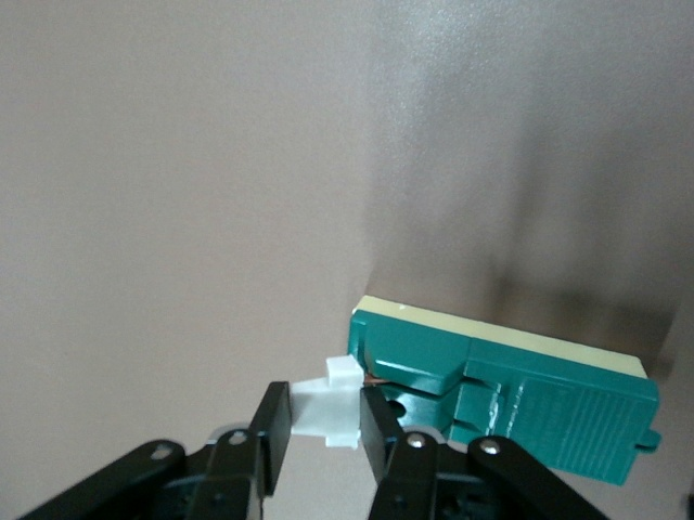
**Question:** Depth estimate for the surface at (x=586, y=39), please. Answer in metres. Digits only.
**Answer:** 0.141

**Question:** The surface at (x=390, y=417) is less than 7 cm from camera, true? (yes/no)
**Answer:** no

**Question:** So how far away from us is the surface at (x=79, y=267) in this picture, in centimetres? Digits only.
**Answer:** 26.4

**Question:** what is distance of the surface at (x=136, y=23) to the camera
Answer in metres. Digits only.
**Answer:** 0.196

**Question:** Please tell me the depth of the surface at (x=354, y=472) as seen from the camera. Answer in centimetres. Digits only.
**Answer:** 24.1

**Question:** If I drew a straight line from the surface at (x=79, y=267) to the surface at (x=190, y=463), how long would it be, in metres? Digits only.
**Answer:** 0.204

